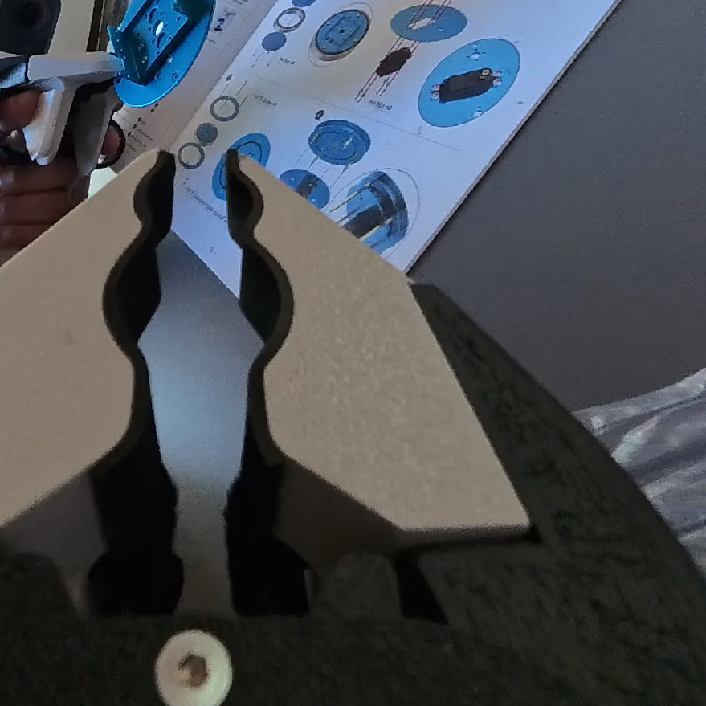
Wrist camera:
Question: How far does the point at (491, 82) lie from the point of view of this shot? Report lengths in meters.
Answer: 0.239 m or so.

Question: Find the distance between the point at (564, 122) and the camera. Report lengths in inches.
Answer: Its depth is about 8.5 in.

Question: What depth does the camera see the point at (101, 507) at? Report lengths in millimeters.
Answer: About 70 mm from the camera.

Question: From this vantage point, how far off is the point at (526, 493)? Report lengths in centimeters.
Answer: About 7.7 cm.

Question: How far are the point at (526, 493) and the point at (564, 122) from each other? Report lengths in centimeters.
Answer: Straight line: 17.2 cm.

